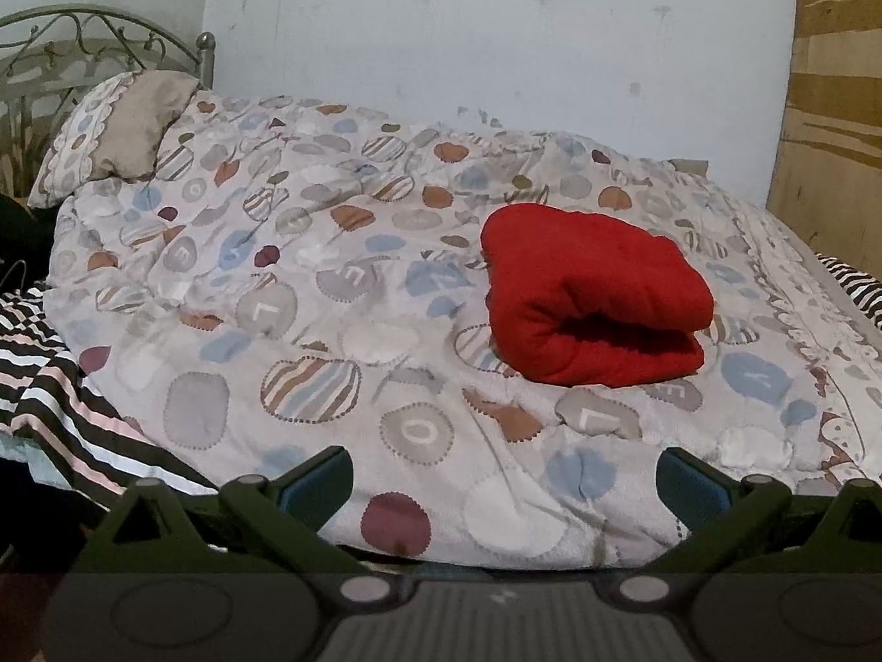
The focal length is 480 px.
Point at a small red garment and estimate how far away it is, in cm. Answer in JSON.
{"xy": [590, 297], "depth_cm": 33.2}
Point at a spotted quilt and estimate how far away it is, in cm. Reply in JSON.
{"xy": [266, 300], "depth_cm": 41.3}
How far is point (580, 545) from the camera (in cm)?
25.7
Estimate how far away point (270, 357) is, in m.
0.358
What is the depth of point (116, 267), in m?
0.515
